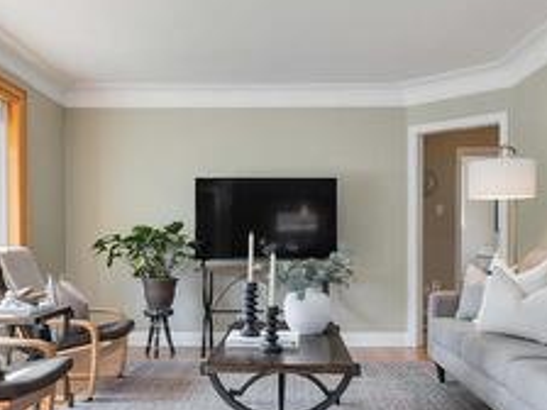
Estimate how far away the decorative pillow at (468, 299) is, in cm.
401.2
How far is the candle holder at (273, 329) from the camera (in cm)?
284.1
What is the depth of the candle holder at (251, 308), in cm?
311.9
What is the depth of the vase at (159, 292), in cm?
539.8
